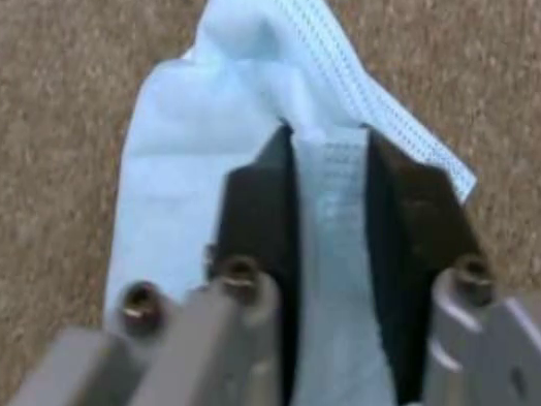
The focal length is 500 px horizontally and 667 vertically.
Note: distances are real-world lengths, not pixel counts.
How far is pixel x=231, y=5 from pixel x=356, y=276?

They're about 68mm apart.

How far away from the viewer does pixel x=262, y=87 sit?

146mm or so.

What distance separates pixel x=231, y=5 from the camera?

About 142mm.

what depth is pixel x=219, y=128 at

That's 149mm.

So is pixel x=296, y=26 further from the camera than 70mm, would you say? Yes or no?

Yes.

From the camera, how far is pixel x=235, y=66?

149mm.

